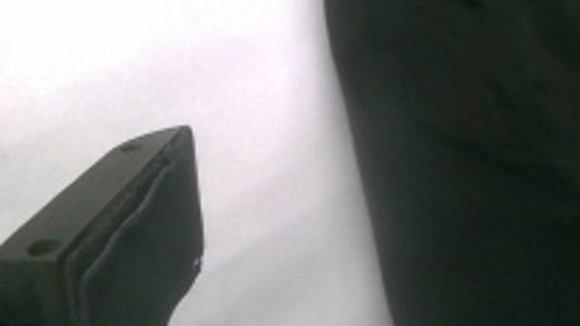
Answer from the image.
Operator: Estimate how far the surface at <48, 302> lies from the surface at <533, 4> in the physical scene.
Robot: roughly 6in
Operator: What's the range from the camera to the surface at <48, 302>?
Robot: roughly 3in
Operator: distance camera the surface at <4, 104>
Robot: roughly 6in
